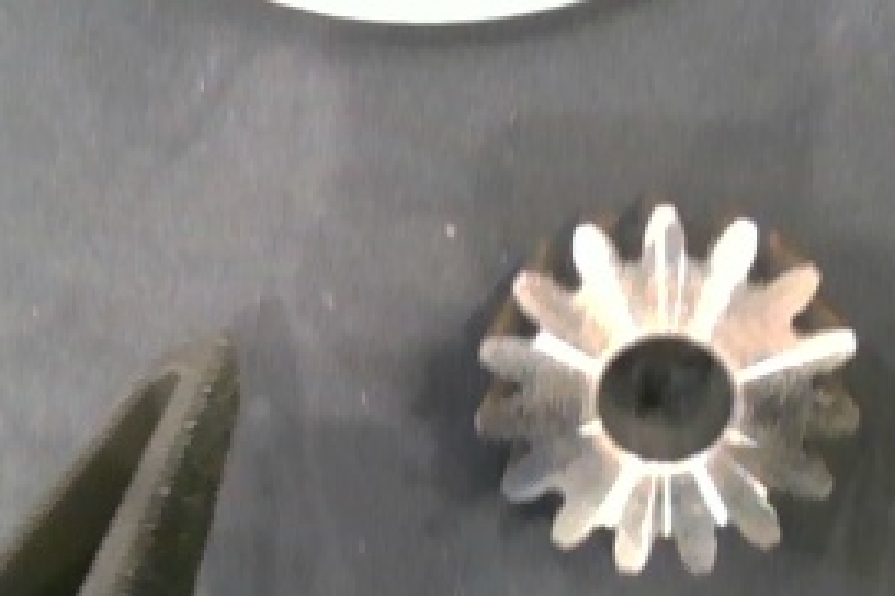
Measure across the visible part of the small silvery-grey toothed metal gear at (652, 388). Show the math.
Real size ≈ 4.0 cm
Edges: (495, 388), (843, 388)
Size in the image = 843 − 495 = 348 px
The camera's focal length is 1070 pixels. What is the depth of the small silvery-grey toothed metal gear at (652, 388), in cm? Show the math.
Depth = focal length × real size / size in the image = 1070 × 4.0 / 348 = 12.3 cm
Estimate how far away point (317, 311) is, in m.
0.14
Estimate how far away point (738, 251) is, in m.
0.12
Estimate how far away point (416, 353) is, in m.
0.15
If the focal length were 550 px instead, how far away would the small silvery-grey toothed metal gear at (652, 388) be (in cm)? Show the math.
Depth = focal length × real size / size in the image = 550 × 4.0 / 348 = 6.3 cm
